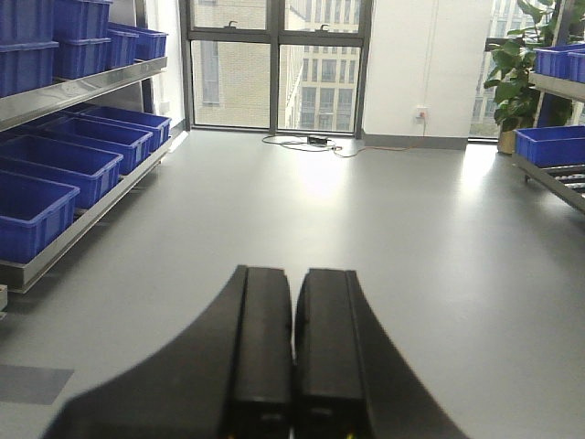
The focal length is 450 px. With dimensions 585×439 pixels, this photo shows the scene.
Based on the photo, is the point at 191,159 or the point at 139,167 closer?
the point at 139,167

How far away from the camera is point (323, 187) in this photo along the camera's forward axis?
304.7cm

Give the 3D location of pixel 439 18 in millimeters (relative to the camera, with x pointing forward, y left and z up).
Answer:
(3864, -1307, 1551)

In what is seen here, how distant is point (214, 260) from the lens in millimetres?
2055

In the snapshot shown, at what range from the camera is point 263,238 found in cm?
229.7

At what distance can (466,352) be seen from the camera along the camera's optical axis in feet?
5.005

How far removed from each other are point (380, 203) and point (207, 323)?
2.775m

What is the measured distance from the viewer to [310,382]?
0.084m

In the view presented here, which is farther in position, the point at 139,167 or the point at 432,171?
the point at 432,171

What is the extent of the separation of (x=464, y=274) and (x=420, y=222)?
0.577 m

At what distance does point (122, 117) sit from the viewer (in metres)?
2.979

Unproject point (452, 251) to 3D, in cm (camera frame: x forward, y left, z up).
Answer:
(223.3, -82.0, -24.7)

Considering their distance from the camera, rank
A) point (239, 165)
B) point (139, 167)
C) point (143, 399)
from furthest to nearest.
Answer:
point (239, 165) > point (139, 167) > point (143, 399)

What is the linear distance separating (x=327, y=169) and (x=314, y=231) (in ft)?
3.714

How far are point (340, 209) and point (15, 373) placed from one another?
5.999 ft

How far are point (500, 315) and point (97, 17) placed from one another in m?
1.933

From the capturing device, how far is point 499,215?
2.692 metres

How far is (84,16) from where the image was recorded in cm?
167.5

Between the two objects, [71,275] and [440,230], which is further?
[440,230]

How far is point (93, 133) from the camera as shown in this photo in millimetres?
2676

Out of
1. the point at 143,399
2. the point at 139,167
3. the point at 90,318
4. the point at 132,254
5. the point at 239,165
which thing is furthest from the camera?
the point at 239,165

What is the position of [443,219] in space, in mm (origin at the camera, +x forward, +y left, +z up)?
(2642, -923, -106)
